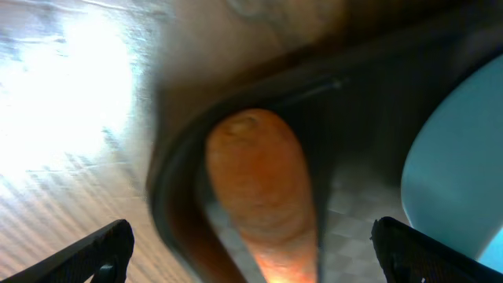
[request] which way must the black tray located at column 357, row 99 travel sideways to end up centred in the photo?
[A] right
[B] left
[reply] [B]
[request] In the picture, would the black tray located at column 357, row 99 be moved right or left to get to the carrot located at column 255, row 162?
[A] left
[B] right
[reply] [A]
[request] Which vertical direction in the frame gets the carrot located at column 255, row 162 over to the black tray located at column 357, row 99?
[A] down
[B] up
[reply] [B]
